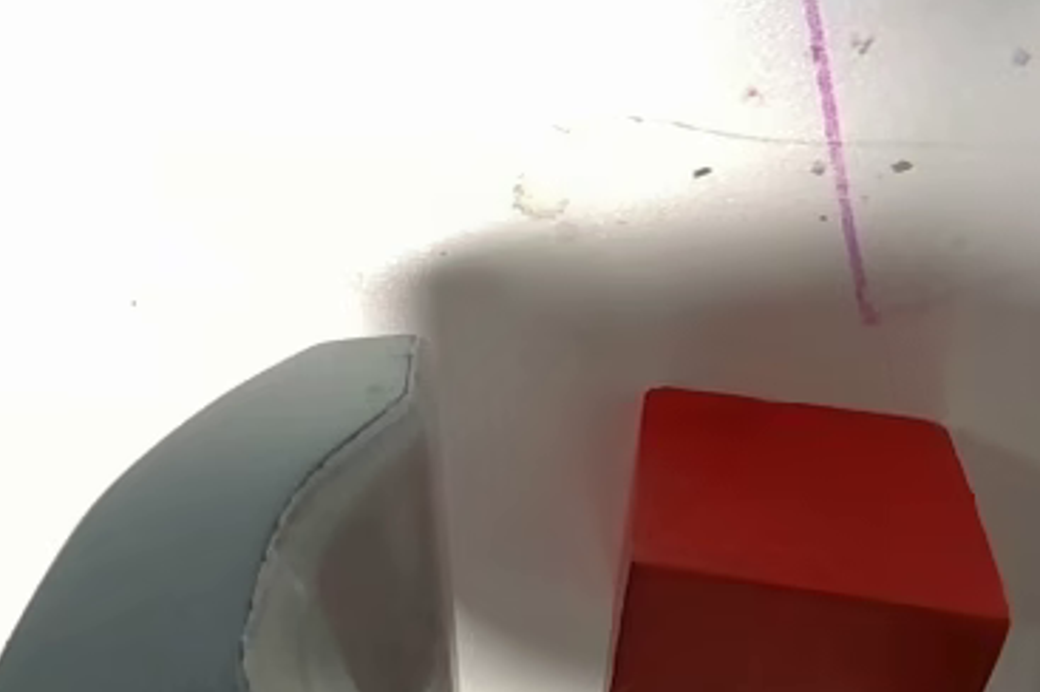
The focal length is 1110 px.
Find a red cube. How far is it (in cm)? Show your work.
Location: (811, 611)
Endpoints: (627, 585), (1003, 632)
Span in pixels = √((1003 − 627)² + (632 − 585)²) = 379 px
True span ≈ 3.7 cm
Depth = focal length × true span ÷ span in pixels = 1110 × 3.7 ÷ 379 = 10.8 cm
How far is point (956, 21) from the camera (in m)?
0.118
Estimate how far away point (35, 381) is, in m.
0.175
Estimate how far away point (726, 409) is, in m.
0.144
